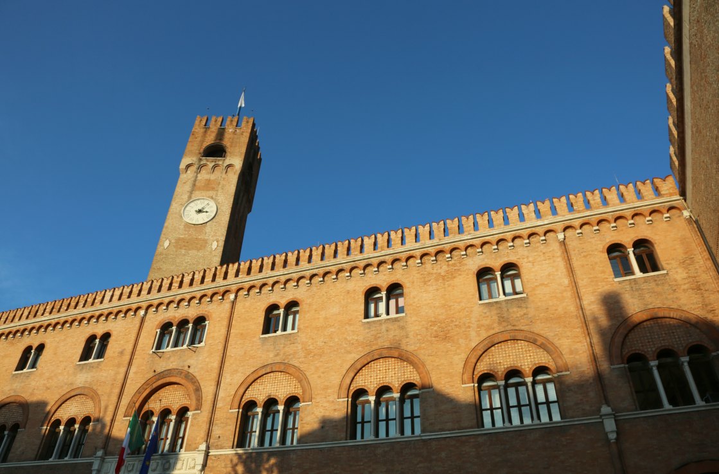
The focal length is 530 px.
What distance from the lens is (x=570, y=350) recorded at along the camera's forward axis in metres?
12.7

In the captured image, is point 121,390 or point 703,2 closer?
point 703,2

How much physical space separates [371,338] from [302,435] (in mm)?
3143

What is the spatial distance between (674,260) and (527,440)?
19.1 ft

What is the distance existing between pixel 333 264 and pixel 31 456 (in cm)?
1128

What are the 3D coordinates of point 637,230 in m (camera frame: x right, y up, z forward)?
(7.36, 0.18, 14.07)

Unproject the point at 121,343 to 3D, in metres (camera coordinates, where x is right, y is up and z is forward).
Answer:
(-8.18, -3.65, 18.20)

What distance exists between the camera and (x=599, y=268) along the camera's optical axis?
13.8m

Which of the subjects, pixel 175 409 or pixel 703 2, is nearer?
pixel 703 2

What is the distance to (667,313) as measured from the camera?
12.4 meters

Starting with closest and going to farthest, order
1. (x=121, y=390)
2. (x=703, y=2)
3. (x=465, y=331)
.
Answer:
1. (x=703, y=2)
2. (x=465, y=331)
3. (x=121, y=390)

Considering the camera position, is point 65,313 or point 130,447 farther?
point 65,313

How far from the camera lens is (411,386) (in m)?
13.8

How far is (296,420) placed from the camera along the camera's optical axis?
1452 centimetres

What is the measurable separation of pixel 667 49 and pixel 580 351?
726cm

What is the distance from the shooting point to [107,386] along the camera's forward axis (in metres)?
17.2

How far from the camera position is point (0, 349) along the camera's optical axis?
20.7 meters

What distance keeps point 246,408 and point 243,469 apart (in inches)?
69.2

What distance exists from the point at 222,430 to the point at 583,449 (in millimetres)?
9331

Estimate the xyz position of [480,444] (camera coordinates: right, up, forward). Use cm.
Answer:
(277, -476, 1216)

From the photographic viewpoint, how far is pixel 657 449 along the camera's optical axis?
35.7 ft

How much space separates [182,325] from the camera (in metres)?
18.0

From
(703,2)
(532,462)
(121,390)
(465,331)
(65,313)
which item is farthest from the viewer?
(65,313)
